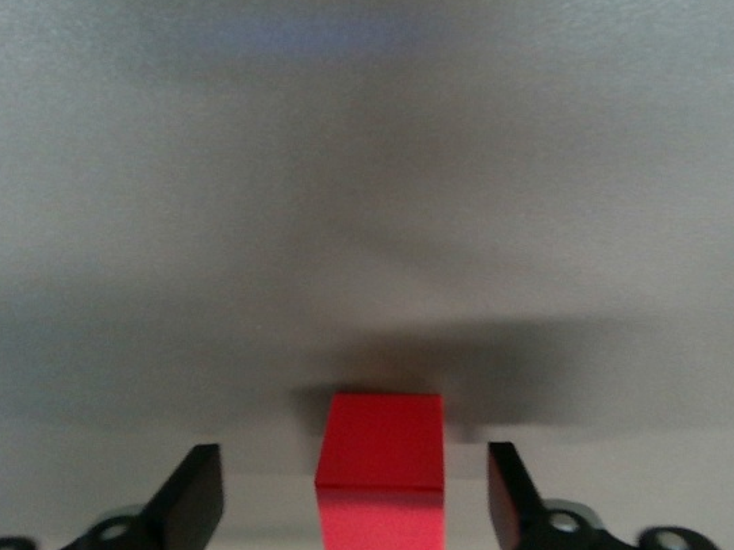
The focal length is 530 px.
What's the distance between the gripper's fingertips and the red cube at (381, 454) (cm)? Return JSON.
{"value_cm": 2.3}
